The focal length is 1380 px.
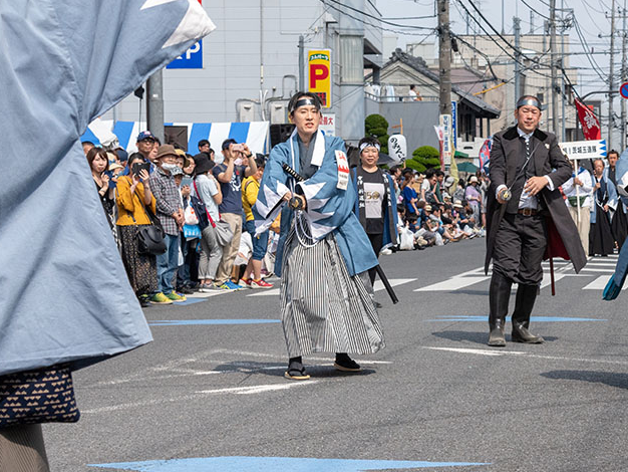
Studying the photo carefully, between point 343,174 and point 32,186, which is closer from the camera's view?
point 32,186

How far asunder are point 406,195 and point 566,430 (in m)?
22.2

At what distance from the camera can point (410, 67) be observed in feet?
261

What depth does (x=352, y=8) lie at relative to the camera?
58.2m

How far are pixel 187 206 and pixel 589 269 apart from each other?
7.58 metres

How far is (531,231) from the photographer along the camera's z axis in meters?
10.9

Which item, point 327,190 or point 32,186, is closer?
point 32,186

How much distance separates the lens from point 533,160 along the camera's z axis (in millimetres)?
11007

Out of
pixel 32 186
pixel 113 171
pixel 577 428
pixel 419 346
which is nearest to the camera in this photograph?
pixel 32 186

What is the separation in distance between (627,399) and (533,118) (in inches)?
137

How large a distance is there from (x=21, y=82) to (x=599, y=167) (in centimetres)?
2440

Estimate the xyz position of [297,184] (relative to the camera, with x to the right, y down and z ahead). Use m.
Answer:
(-0.11, -0.34, 9.14)

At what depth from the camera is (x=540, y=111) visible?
35.7ft

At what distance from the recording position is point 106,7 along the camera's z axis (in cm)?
328

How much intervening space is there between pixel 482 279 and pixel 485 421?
11.2 metres

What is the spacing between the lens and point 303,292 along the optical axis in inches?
354

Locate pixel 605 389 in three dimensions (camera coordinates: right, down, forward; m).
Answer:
(1.78, 0.93, 8.40)

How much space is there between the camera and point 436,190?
34.3 meters

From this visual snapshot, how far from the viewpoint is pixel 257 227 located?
31.6 ft

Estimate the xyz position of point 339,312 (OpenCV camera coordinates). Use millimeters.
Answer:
(166, 497, 8949)

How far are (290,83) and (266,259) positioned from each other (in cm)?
3930

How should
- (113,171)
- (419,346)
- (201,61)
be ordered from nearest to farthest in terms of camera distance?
(419,346)
(113,171)
(201,61)
